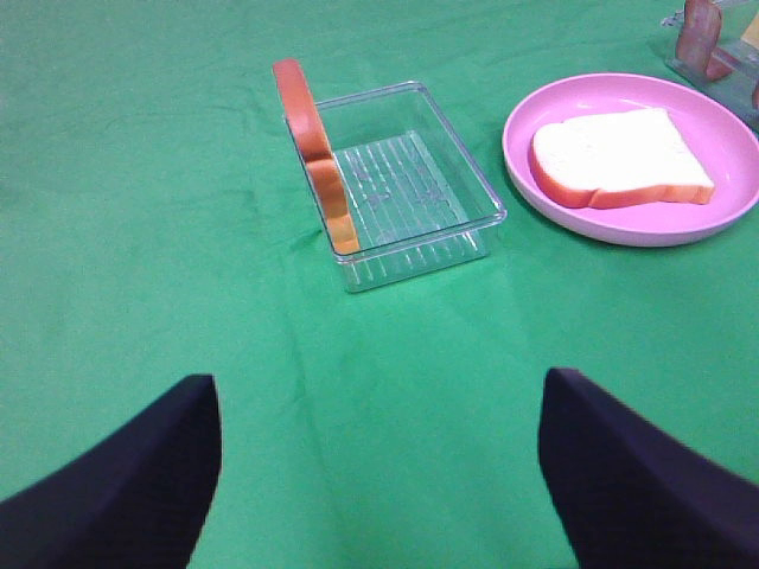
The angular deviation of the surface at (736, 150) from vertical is 33°.
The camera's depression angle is 52°.
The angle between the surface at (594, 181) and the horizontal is 3°.
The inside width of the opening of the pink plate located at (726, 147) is 7.8 in.
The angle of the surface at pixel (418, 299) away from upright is 90°.
